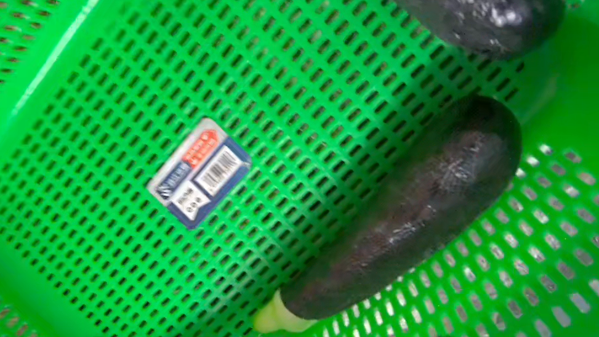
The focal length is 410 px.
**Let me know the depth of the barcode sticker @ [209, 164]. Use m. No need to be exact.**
0.23m

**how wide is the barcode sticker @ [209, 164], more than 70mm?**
no

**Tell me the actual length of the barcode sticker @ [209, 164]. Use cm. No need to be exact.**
5cm

